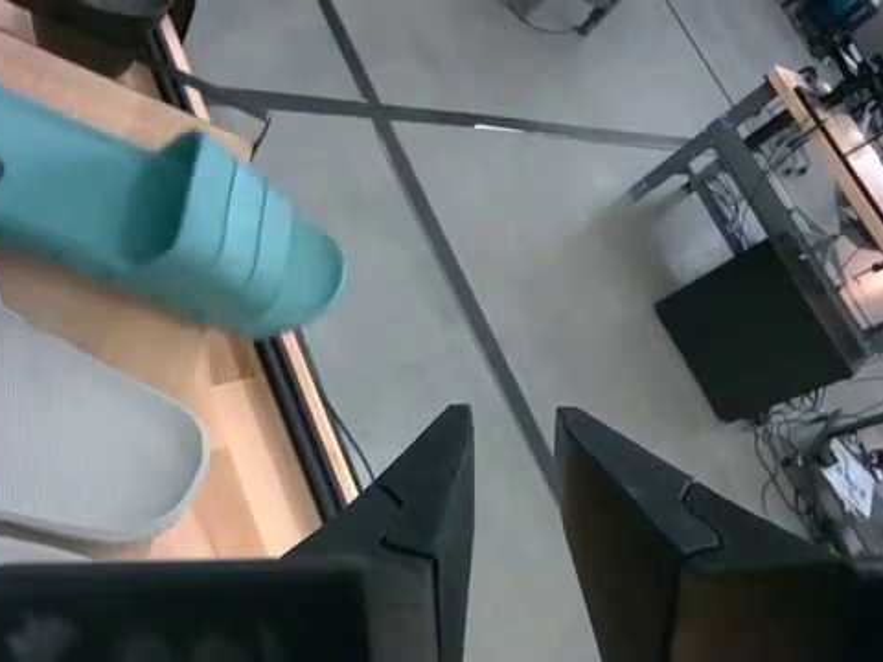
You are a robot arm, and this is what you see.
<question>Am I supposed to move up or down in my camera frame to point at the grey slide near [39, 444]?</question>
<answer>Down</answer>
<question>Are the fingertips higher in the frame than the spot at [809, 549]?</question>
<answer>Yes</answer>
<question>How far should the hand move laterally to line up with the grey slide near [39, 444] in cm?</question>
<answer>Left: 21 centimetres</answer>
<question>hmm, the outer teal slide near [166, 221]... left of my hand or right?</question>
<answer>Left</answer>
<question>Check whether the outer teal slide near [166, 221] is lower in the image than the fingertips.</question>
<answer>No</answer>
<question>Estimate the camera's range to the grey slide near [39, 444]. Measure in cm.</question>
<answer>28 centimetres</answer>
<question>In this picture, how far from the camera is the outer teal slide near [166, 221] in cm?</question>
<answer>34 centimetres</answer>
